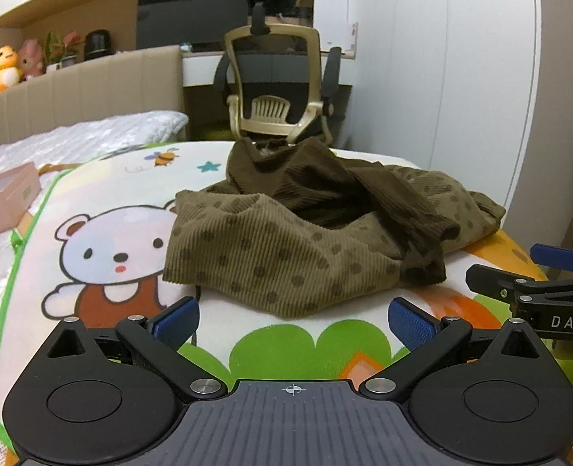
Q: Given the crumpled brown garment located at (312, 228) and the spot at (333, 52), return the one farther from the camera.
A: spot at (333, 52)
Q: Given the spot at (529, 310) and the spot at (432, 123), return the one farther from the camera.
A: spot at (432, 123)
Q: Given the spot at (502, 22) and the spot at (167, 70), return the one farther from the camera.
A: spot at (167, 70)
